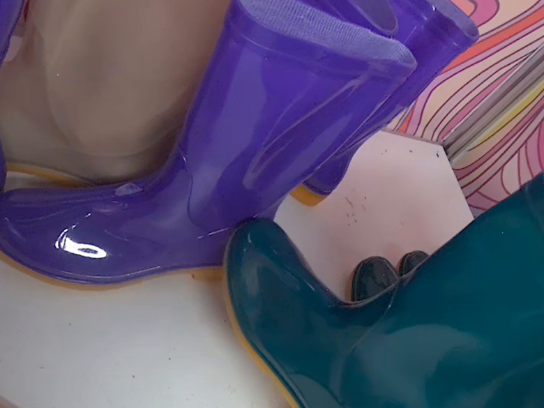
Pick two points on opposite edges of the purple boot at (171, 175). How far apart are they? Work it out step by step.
Real span ≈ 29.5 cm
Endpoints: (55, 277), (348, 23)
Apparent span = sqrt((348 - 55)^2 + (277 - 23)^2) = 388 px
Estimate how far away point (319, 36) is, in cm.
29.6
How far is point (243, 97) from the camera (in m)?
0.309
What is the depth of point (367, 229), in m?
0.681
